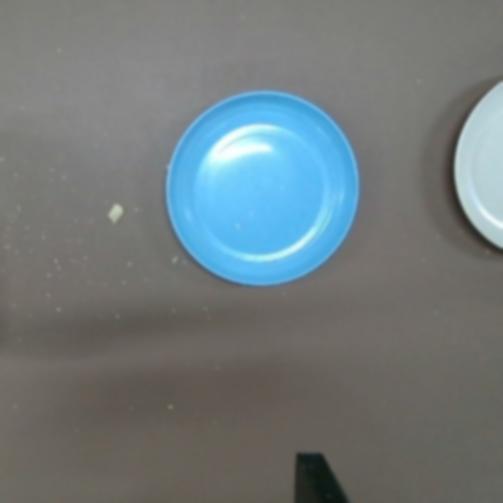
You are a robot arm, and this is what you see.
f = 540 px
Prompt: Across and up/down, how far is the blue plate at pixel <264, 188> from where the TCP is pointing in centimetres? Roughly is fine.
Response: 11 cm right and 10 cm up, then it's aligned.

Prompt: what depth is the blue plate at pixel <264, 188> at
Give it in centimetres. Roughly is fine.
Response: 58 cm from the camera.

